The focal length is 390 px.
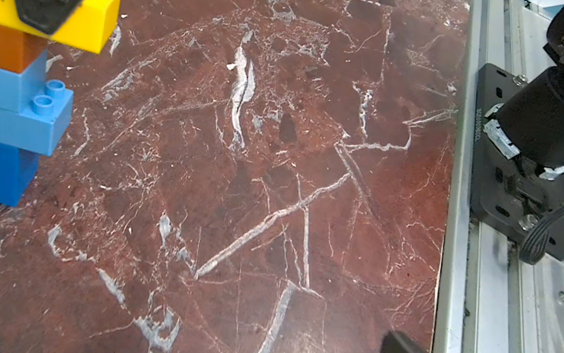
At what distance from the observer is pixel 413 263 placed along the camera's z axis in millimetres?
302

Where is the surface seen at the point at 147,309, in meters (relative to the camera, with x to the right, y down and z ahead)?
(-0.073, 0.066, 0.207)

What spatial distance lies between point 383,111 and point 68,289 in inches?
11.43

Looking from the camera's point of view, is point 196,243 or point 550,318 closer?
point 196,243

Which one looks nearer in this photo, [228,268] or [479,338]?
[228,268]

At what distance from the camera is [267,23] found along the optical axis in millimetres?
373

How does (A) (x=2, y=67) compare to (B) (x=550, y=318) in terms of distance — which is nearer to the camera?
(A) (x=2, y=67)

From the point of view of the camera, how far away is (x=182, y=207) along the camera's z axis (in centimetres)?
24.4

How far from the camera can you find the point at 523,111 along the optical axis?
0.369m

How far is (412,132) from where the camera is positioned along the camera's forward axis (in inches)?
14.81

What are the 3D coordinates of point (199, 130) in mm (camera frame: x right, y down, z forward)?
(-60, -32, 278)

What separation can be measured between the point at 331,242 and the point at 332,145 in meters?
0.079

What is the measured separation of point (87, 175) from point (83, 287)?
0.210 ft

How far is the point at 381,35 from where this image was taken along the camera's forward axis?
44.3 centimetres

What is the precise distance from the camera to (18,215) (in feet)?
0.642

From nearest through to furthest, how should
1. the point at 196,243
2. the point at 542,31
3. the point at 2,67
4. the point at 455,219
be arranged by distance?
the point at 2,67
the point at 196,243
the point at 455,219
the point at 542,31

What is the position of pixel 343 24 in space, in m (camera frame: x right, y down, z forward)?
(0.061, -0.152, 0.425)

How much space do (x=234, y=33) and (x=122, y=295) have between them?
0.772 feet

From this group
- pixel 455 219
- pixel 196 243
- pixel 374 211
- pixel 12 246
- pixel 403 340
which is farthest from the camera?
pixel 455 219

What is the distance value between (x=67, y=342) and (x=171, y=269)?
6.4 centimetres

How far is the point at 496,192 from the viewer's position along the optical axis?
14.25 inches

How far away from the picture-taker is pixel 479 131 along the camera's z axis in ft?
1.309

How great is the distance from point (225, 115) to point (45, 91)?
146 millimetres
